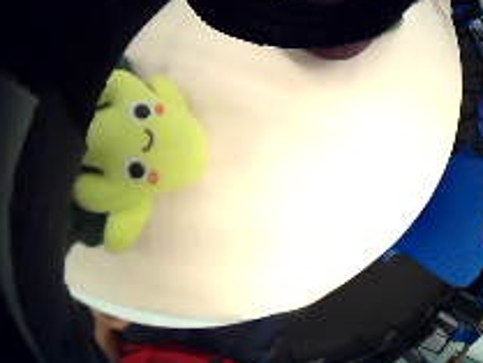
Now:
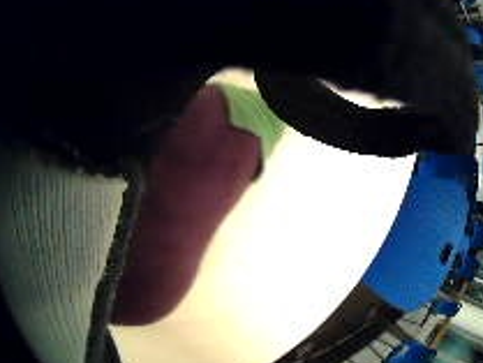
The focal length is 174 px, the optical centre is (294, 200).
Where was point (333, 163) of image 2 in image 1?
[410, 77]
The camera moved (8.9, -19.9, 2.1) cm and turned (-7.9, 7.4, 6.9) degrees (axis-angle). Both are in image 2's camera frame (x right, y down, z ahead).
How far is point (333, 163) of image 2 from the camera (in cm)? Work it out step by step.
Match in image 1: (410, 77)
Lens distortion: too large to triangulate
Estimated depth ≈ 16.8 cm
